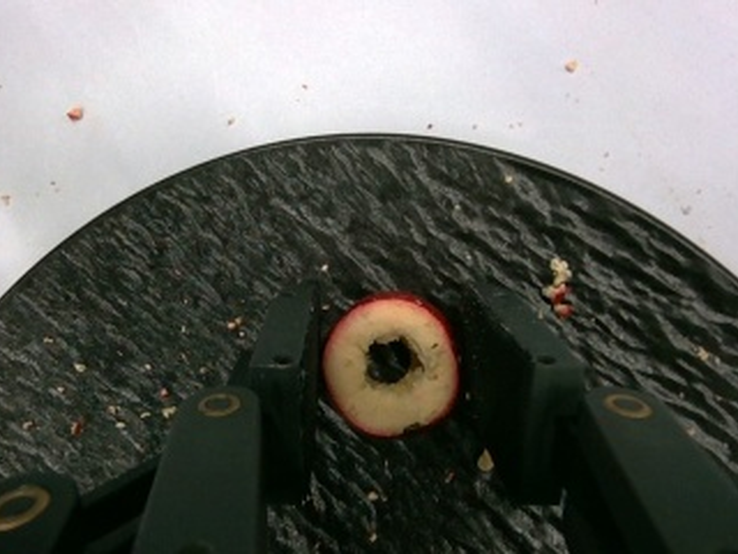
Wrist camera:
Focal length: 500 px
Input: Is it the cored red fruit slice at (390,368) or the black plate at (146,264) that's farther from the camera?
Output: The black plate is farther.
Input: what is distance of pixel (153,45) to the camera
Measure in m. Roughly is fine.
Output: Looks like 0.15 m.
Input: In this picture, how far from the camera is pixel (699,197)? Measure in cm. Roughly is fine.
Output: It's 13 cm away.
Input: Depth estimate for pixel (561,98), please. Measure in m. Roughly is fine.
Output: Close to 0.14 m.
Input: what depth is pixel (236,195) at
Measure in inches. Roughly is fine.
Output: 5 in from the camera.
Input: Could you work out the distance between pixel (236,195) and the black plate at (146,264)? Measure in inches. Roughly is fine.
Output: Around 1 in, point to point.
